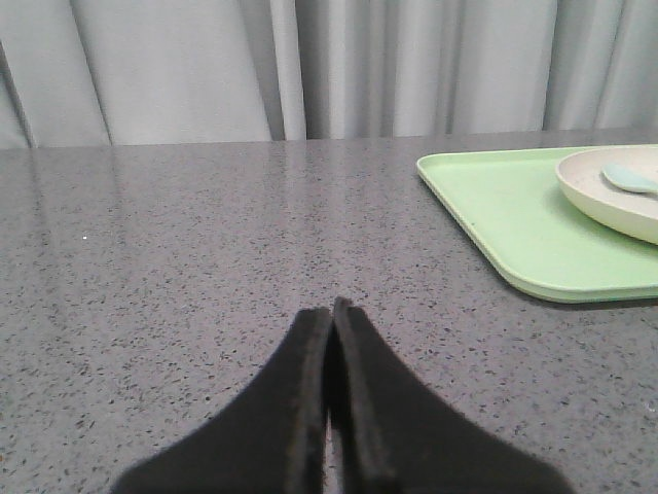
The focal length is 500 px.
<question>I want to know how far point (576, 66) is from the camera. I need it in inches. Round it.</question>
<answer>~25in</answer>
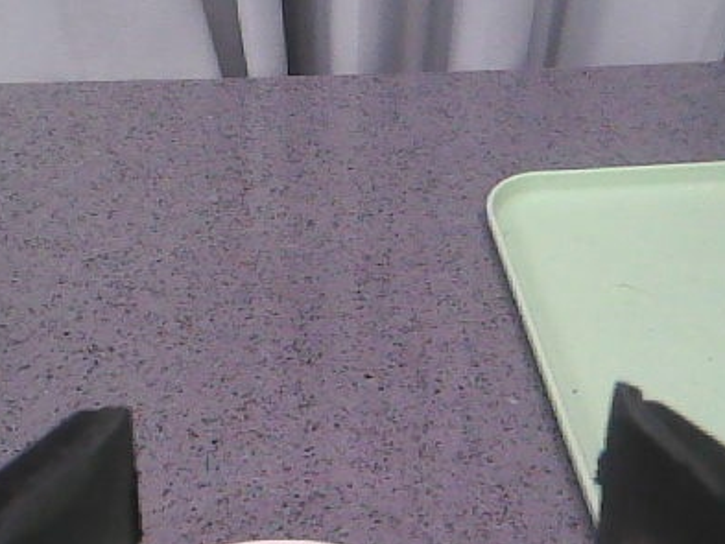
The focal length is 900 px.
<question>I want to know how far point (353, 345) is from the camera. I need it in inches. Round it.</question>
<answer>~16in</answer>
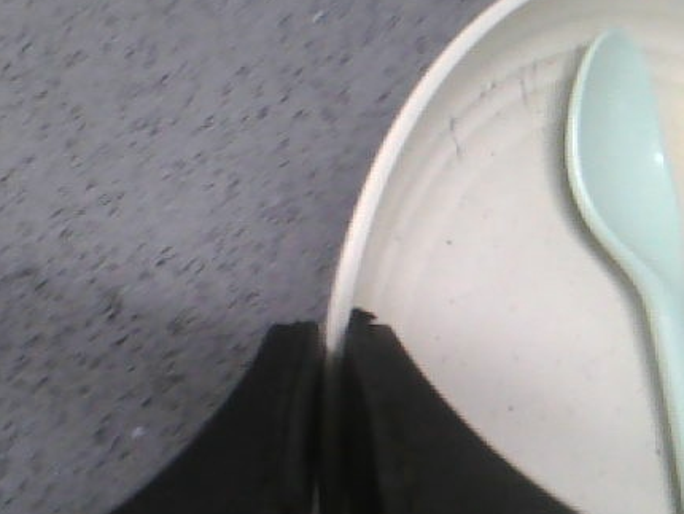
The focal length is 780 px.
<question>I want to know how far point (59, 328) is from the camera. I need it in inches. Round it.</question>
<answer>~9in</answer>
